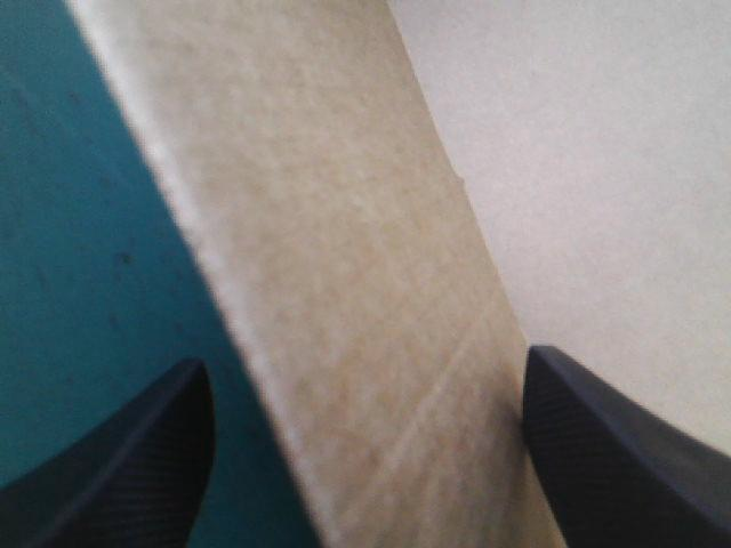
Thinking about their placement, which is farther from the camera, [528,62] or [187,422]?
[528,62]

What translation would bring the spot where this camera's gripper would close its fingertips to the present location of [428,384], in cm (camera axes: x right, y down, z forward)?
(1.0, -0.8, -2.4)

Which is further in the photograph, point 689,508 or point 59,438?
point 59,438

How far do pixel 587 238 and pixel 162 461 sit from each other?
0.124 meters

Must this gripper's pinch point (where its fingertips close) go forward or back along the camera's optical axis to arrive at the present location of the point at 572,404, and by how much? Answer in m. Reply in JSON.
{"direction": "back", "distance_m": 0.025}

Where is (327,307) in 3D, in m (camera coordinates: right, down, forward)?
(-0.005, 0.009, 0.079)

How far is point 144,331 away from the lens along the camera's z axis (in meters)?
0.170

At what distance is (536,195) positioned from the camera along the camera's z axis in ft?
0.528

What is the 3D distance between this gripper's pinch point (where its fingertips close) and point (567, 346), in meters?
0.072

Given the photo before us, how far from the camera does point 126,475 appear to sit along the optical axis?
3.18 inches

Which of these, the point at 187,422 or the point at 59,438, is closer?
the point at 187,422

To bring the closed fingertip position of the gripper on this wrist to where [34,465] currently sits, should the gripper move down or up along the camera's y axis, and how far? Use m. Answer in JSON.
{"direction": "down", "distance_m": 0.036}

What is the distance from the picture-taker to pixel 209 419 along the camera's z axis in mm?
116

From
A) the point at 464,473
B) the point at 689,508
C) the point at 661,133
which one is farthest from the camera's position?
the point at 661,133

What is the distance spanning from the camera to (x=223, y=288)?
2.50 inches

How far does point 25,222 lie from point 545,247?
6.00 inches

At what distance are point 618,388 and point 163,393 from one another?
0.416 feet

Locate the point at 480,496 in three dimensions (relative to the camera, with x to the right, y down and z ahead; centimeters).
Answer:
(2.1, 4.3, 9.8)

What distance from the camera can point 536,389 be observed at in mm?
111

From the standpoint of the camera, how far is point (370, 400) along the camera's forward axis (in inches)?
3.14

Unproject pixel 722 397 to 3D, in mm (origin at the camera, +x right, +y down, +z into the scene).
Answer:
(102, 43, 162)

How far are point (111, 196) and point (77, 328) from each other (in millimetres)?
41

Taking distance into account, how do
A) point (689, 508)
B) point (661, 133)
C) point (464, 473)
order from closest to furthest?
point (689, 508)
point (464, 473)
point (661, 133)

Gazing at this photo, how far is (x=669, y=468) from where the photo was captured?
7.3 cm

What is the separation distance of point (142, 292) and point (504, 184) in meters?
0.111

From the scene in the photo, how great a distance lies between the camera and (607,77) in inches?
6.18

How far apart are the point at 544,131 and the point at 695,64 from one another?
43mm
